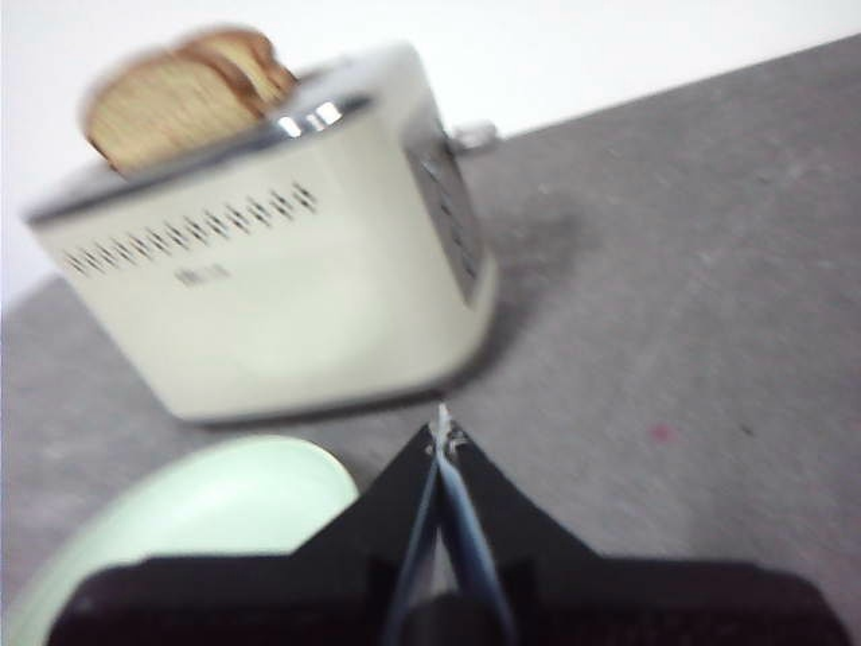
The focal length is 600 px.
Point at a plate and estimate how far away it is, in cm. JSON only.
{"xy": [189, 525], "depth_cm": 35.4}
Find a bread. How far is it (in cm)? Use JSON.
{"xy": [162, 108], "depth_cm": 32.5}
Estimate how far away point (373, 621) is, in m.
0.061
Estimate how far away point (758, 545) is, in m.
0.234
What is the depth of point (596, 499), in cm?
27.6
